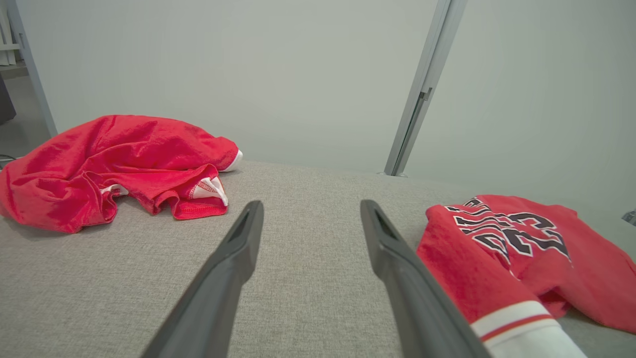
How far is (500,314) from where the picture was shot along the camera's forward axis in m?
0.161

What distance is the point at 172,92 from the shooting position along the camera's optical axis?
2.010 ft

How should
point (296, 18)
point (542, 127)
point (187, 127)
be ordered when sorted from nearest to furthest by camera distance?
point (187, 127) → point (296, 18) → point (542, 127)

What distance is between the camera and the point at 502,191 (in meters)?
0.792

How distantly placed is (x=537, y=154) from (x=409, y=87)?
0.488 meters

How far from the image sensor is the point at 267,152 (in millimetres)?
707

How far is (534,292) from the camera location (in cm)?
20.5

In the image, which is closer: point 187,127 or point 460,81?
point 187,127

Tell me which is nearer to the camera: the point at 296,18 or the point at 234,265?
the point at 234,265

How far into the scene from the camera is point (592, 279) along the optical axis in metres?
0.229

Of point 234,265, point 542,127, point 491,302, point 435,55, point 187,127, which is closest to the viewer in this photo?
point 234,265

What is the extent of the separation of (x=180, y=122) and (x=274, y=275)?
23.8 centimetres

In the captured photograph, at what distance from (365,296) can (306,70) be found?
537mm

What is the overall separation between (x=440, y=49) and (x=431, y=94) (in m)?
0.110

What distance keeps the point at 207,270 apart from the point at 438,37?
2.328ft

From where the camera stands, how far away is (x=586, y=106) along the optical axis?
0.671 metres

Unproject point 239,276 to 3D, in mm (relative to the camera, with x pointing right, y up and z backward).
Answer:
(-24, -32, -76)

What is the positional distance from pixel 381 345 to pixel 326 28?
1.962ft

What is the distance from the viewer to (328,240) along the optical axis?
0.260 m

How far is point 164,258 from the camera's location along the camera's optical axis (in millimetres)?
216

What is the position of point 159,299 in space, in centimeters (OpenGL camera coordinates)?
(-12.1, -9.6, -18.4)

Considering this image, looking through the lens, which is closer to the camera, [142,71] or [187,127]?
[187,127]

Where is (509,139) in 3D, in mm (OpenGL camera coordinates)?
(567, 99, -721)
